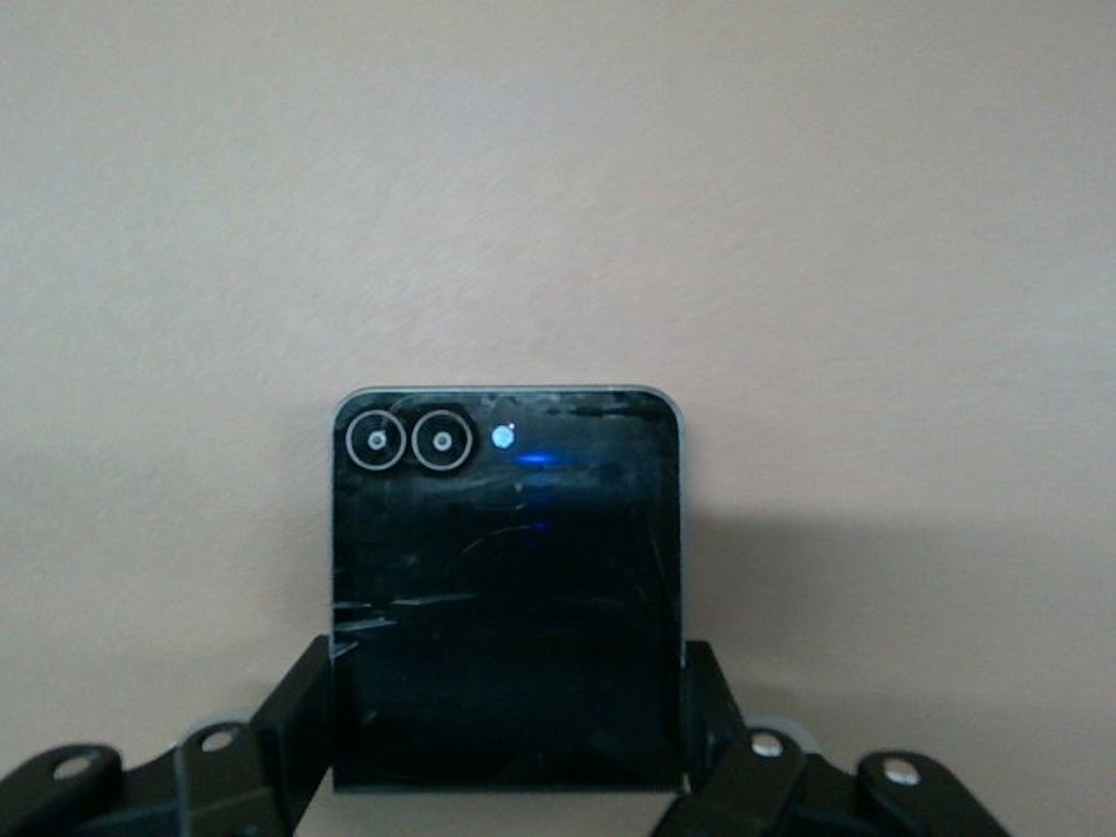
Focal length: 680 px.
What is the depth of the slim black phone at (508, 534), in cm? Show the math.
Physical size ≈ 8.3 cm
Opposite edges: (508, 389), (508, 787)
Apparent size = 787 − 389 = 398 px
Depth = focal length × physical size ÷ apparent size = 680 × 8.3 ÷ 398 = 14.2 cm
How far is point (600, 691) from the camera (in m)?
0.14
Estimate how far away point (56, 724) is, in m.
0.16
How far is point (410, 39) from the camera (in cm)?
16.2
